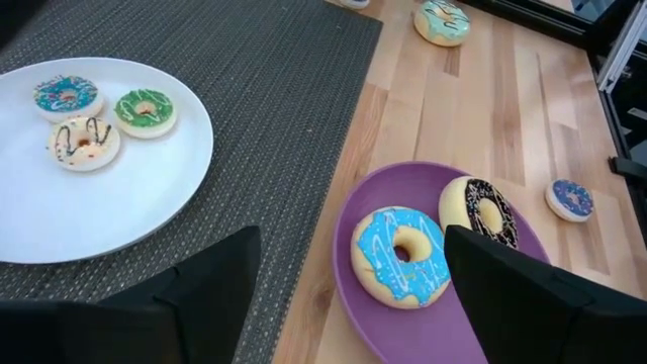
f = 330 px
Measure the sideways offset of the blue-iced donut located at (x=401, y=256) from the jaws. Right: 5cm
Is the gripper to the left of the brown-and-cream donut located at (x=477, y=211) in the image? Yes or no? Yes
Along the gripper's axis, how far is the blue-iced donut located at (x=401, y=256) ahead of the jaws? 13cm
how far is the blue-iced donut located at (x=401, y=256) off the gripper line vertically in the hand cam Down: 9cm
how much further forward from the gripper tips to the brown-and-cream donut located at (x=477, y=211) 15cm
